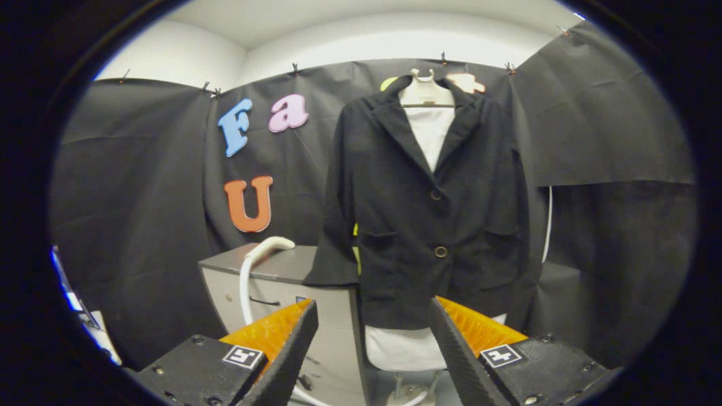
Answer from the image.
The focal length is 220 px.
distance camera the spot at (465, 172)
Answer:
39.7 cm.
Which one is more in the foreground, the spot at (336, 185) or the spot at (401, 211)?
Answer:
The spot at (401, 211).
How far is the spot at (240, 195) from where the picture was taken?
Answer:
92.1 cm.
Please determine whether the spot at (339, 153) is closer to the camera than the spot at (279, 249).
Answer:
Yes.
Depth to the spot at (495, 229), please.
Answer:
37.4 cm.
